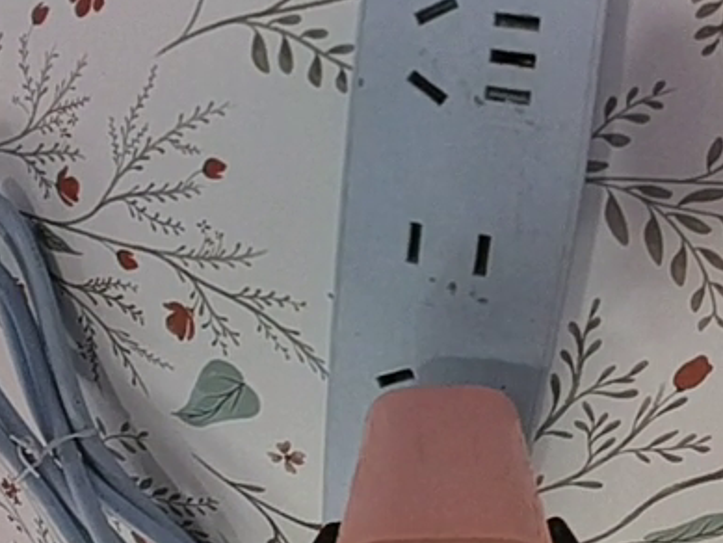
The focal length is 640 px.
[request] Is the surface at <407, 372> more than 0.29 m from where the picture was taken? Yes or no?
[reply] No
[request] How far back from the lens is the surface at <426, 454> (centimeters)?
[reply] Roughly 8.6 cm
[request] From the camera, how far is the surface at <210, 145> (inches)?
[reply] Roughly 6.2 in
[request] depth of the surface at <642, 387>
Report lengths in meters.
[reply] Roughly 0.134 m
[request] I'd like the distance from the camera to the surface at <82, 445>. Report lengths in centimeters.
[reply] Roughly 18.5 cm
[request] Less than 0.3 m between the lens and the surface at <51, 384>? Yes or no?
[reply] Yes
